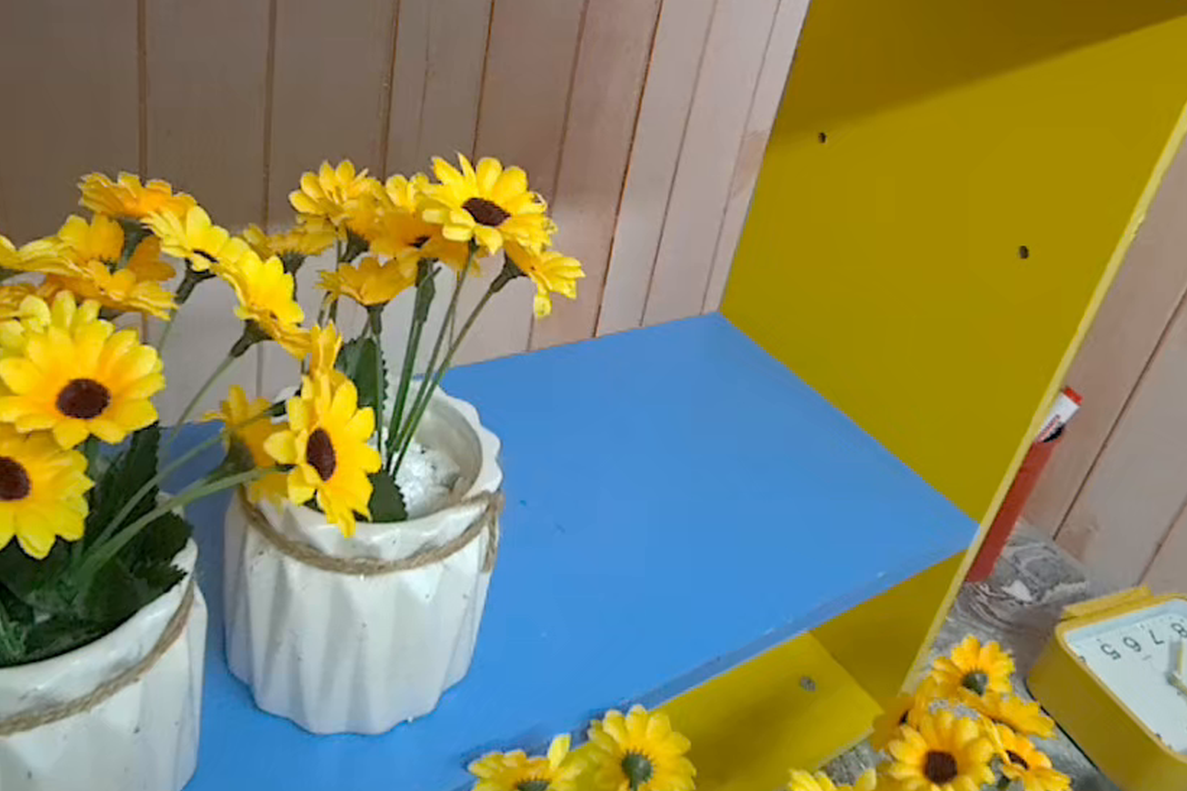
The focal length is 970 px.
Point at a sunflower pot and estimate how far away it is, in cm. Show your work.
Pixel: (353, 615)
Opposite edges: (224, 563), (493, 563)
Span in pixels = 493 - 224 = 269 px
Physical span ~ 8.4 cm
Distance = focal length * physical span / span in pixels = 970 * 8.4 / 269 = 30.3 cm
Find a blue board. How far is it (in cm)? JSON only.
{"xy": [709, 514], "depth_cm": 44.5}
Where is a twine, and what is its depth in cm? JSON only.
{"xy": [487, 514], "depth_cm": 31.4}
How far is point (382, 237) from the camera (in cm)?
32.5
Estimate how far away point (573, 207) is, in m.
0.722
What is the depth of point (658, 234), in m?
0.789
